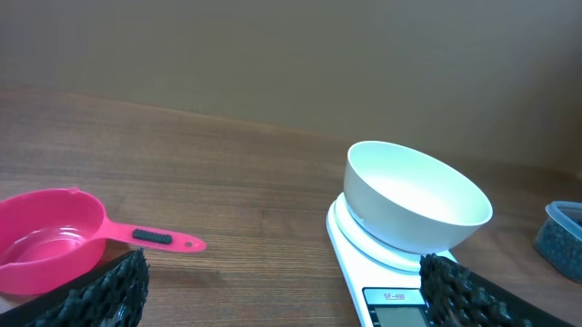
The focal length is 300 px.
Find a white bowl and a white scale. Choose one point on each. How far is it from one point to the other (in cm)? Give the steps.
White bowl: at (398, 216), depth ≈ 28.4 cm
White scale: at (380, 268), depth ≈ 31.3 cm
Offset in the image plane ≈ 6.1 cm
Depth offset = 31.3 - 28.4 = 2.9 cm
Straight-line distance = sqrt(offset in the image plane^2 + depth offset^2) = sqrt(6.1^2 + 2.9^2) = 6.8 cm
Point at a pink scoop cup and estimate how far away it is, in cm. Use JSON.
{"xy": [57, 226], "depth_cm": 27.6}
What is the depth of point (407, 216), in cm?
27.9
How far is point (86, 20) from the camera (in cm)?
48.8
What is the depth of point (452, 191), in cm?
38.1
